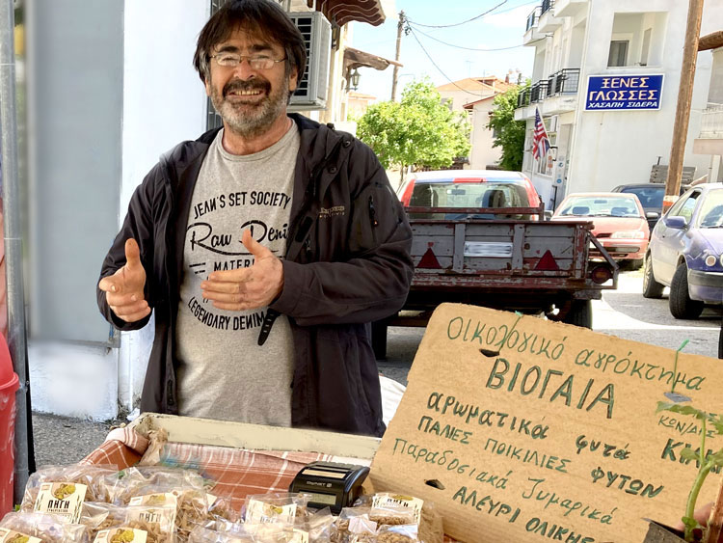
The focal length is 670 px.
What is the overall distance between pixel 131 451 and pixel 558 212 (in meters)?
13.6

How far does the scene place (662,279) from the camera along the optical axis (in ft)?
32.3

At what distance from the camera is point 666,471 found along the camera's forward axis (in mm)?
1202

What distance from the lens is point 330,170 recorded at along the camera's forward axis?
198cm

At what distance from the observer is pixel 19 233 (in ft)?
8.20

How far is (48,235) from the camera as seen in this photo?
13.2 ft

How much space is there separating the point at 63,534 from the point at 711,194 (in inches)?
371

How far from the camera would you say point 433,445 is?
4.47ft

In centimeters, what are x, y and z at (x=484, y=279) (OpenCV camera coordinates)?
(110, 7, 602)

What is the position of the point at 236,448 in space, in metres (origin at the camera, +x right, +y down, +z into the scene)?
(-0.29, 0.42, 1.58)

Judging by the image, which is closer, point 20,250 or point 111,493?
point 111,493

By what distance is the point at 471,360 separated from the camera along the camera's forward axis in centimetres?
138

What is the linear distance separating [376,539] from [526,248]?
200 inches

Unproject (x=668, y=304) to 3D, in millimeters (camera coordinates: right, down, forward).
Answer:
(4705, 502, 10328)

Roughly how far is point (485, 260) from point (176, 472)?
16.2 feet

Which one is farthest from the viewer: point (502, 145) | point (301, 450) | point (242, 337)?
point (502, 145)

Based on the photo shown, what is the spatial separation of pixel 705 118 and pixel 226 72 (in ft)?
80.1

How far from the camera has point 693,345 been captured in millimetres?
7656

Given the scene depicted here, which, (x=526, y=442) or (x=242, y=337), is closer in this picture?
(x=526, y=442)

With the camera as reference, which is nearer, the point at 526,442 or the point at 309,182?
the point at 526,442

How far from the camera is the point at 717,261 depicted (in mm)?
7988

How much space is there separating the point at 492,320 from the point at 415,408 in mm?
243

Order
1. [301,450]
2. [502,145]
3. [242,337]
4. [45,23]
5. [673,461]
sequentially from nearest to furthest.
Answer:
[673,461] < [301,450] < [242,337] < [45,23] < [502,145]
